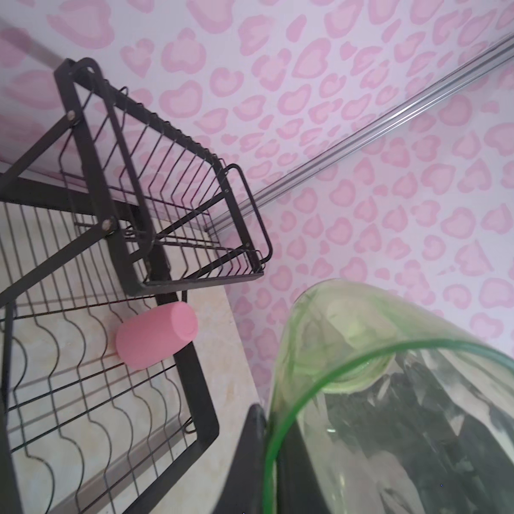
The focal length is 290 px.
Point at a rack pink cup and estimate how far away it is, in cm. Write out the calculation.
Pixel: (156, 334)
Endpoints: (145, 311), (167, 357)
Apparent size = √((167 − 145)² + (357 − 311)²) = 51 px
Real size ≈ 7.2 cm
Distance from the camera = focal length × real size ÷ apparent size = 290 × 7.2 ÷ 51 = 40.9 cm
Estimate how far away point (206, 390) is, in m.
0.505
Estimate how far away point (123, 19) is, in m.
0.341
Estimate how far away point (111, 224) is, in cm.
21.9
